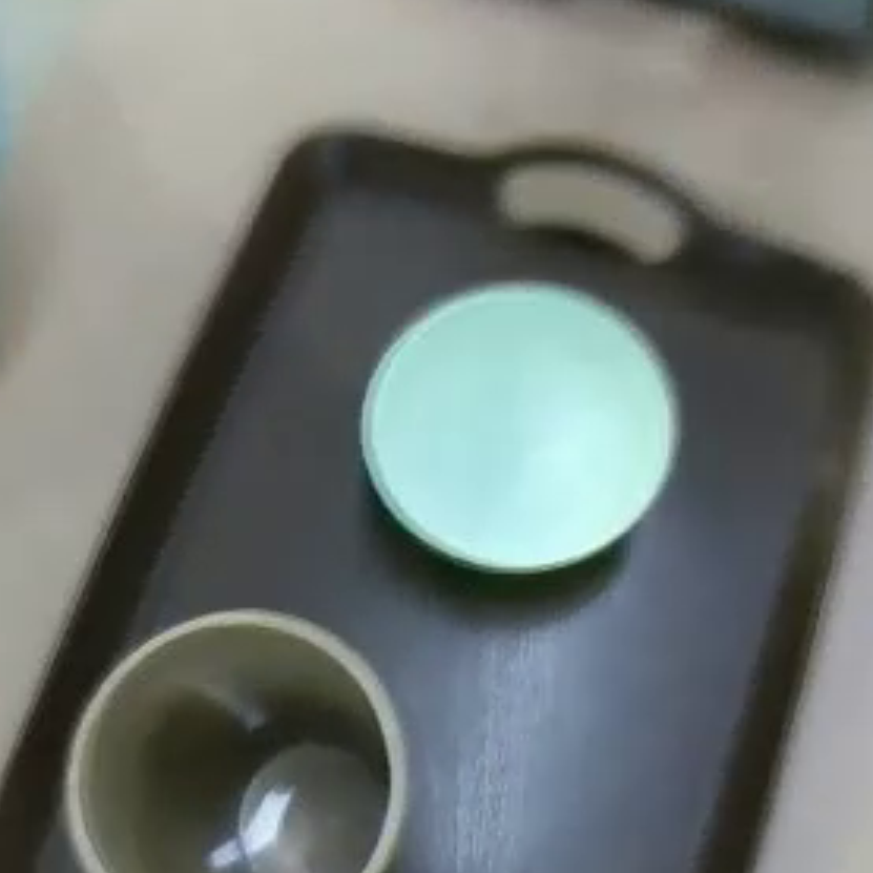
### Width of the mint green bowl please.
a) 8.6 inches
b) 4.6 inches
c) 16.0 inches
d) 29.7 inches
b)

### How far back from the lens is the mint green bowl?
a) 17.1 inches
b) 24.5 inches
a)

